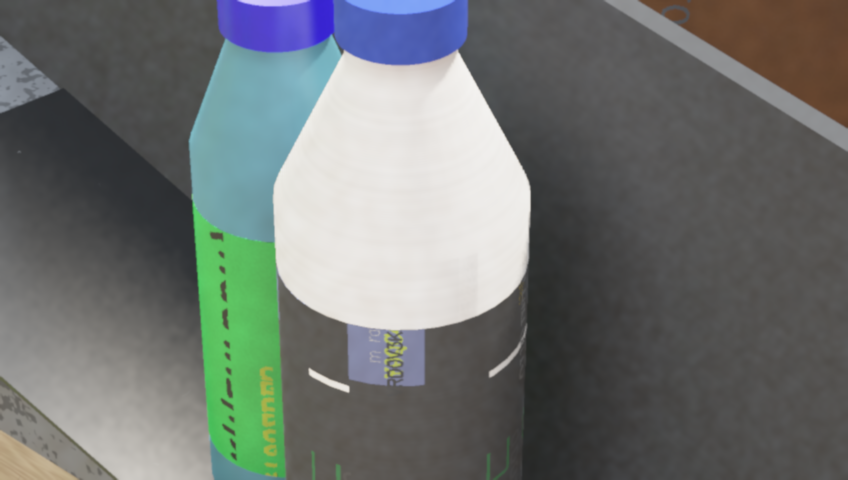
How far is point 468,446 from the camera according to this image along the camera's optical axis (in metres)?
0.555

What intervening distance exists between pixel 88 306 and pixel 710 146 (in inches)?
10.45

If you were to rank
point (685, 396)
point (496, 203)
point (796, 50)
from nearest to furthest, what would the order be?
point (496, 203) → point (685, 396) → point (796, 50)

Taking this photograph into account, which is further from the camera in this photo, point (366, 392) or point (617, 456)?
point (617, 456)

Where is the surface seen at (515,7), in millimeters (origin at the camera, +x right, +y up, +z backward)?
(23, 58, -570)

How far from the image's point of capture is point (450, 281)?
52.4 cm

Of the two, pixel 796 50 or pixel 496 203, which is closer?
pixel 496 203

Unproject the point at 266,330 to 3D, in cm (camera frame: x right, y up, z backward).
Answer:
(-4.1, -2.4, -60.3)

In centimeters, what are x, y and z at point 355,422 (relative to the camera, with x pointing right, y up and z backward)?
(-1.6, -4.3, -54.7)

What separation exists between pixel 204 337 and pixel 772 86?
19.0cm

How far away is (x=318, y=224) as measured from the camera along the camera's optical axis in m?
0.524

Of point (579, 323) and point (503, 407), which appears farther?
point (579, 323)

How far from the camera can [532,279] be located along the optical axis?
607 millimetres

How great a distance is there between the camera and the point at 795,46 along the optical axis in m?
0.763

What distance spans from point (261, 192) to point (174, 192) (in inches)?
7.93

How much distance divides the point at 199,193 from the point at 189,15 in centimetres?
14.5

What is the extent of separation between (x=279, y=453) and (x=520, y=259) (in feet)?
0.391

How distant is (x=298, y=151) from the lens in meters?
0.533

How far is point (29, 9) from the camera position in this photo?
0.833m

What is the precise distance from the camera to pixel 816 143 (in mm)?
491

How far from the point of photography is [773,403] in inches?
21.11

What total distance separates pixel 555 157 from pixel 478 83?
0.108ft

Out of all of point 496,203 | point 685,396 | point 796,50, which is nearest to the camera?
point 496,203
